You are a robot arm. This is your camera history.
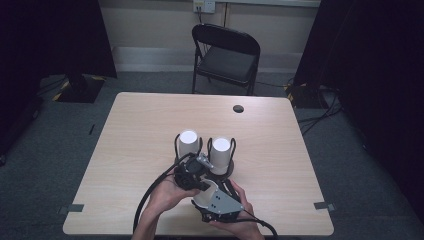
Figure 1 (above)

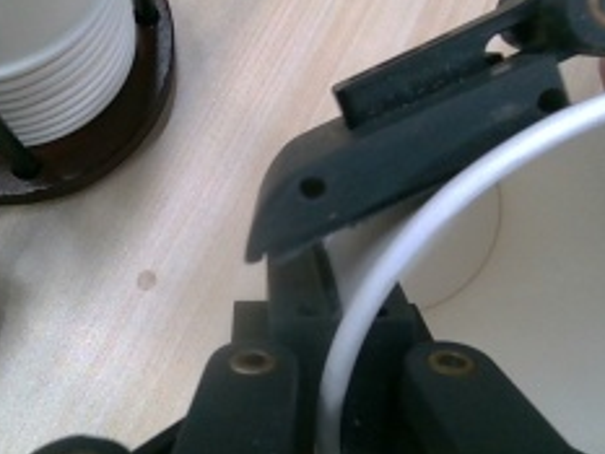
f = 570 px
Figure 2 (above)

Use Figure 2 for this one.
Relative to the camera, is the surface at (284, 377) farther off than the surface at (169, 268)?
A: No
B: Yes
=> A
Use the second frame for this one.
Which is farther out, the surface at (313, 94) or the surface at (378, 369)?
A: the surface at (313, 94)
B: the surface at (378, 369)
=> A
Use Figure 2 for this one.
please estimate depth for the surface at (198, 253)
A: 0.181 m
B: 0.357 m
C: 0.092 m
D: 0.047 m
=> A
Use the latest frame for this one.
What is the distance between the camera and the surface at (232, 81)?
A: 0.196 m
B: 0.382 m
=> A
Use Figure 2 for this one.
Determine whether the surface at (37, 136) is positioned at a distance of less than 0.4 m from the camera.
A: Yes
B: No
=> A
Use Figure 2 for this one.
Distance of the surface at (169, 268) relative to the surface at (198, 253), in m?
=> 0.010 m
